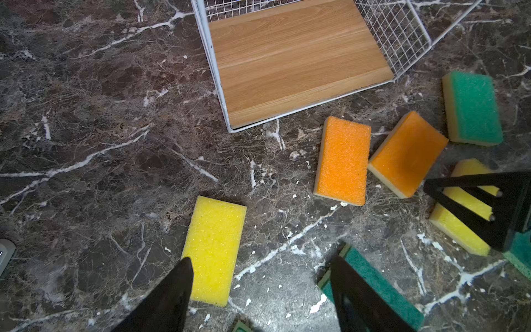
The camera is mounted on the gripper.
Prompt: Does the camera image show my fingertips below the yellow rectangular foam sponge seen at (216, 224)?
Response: Yes.

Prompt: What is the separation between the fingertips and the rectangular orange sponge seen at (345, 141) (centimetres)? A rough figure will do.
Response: Right now, the rectangular orange sponge seen at (345, 141) is 24 centimetres from the gripper tips.

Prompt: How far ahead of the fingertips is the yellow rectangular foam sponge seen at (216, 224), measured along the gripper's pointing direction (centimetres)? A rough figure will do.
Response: The along-axis distance from the fingertips to the yellow rectangular foam sponge seen at (216, 224) works out to 13 centimetres.

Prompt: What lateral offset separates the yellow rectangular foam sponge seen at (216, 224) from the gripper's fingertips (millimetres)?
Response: I need to move sideways to line up with the yellow rectangular foam sponge seen at (216, 224), and the move is 55 millimetres to the left.

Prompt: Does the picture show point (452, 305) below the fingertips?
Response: Yes.

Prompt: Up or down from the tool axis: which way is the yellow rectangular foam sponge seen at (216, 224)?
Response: For pointing at the yellow rectangular foam sponge seen at (216, 224), the required vertical shift in gripper coordinates is down.

